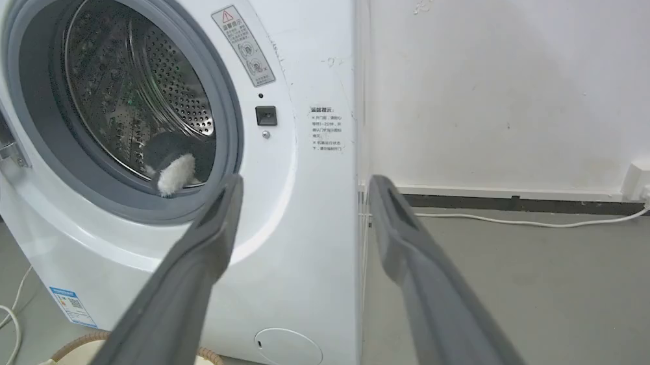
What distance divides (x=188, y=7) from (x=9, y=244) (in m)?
1.17

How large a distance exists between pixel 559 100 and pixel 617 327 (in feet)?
1.58

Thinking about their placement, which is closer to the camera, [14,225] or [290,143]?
[290,143]

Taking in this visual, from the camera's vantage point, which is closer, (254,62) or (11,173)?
(254,62)

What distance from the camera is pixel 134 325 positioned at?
5.8 centimetres

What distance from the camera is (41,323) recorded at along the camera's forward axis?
0.67 m

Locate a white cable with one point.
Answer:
[532,222]

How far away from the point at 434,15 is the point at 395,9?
0.09 metres

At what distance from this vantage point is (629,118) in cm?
76.5

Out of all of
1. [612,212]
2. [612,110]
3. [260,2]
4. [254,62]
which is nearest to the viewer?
[260,2]

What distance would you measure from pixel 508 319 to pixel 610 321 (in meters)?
0.19

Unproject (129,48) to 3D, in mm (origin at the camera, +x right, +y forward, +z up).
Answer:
(-321, 480, 220)

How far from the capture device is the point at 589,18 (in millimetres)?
668

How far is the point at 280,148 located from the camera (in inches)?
13.90

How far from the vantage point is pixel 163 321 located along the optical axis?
2.37 inches

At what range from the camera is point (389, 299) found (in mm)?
712

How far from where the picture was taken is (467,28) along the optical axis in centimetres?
71.0

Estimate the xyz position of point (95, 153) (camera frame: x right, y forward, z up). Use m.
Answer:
(-0.381, 0.489, 0.048)
